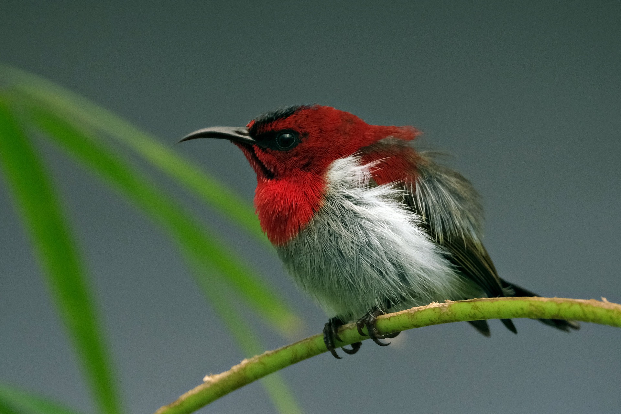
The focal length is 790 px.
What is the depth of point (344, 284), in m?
0.16
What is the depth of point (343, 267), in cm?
15.5
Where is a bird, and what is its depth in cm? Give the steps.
Position in the image: (365, 219)
Opposite edges: (201, 129), (567, 331)
Size in the image = √((567 − 201)² + (331 − 129)²) = 418 px
True size ≈ 8.4 cm
Distance from the camera = focal length × true size ÷ size in the image = 790 × 8.4 ÷ 418 = 15.9 cm
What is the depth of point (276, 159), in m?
0.16
